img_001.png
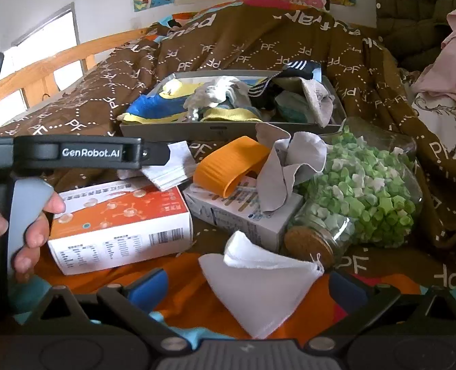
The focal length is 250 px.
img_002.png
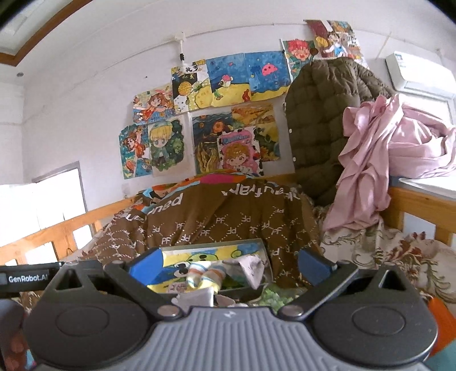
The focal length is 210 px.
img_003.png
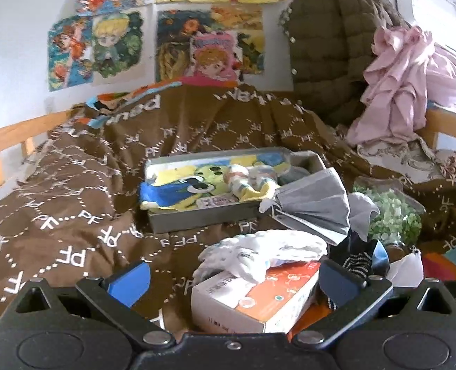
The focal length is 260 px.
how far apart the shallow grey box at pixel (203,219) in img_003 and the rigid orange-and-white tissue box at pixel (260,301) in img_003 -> 22.3 cm or so.
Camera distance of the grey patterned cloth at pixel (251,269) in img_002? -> 44.2 cm or so.
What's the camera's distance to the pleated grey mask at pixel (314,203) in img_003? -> Its depth is about 30.1 cm.
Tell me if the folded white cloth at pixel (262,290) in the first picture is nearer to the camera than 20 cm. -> Yes.
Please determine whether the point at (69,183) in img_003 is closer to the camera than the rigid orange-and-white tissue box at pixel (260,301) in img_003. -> No.
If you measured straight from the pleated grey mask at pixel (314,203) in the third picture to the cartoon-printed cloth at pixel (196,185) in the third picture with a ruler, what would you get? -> Roughly 29.7 cm in a straight line.
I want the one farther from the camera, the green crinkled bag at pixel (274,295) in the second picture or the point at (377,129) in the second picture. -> The more distant is the point at (377,129) in the second picture.
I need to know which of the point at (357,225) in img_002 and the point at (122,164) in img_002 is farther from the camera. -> I think the point at (122,164) in img_002.
